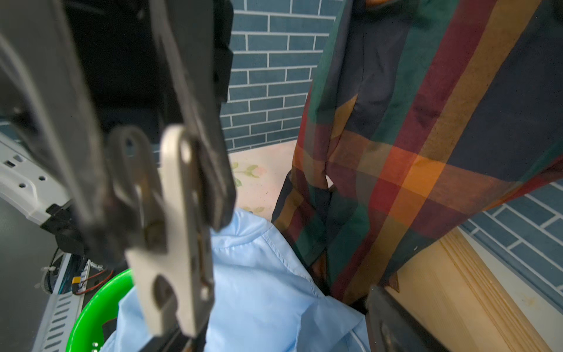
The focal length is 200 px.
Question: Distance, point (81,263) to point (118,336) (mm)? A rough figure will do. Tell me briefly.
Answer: 299 mm or so.

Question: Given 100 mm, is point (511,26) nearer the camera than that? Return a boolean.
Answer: False

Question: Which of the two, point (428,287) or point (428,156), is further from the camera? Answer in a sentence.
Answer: Point (428,287) is further away.

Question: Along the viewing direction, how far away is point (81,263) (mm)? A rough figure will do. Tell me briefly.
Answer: About 368 mm from the camera.

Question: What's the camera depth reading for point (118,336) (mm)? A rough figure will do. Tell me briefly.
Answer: About 177 mm from the camera.

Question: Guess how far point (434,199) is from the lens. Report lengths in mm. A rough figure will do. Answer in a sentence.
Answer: It's about 263 mm away.

